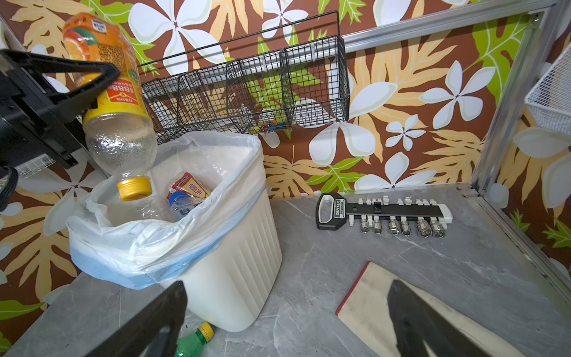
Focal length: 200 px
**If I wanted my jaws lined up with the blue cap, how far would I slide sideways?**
195 millimetres left, roughly.

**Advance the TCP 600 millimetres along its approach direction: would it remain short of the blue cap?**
No

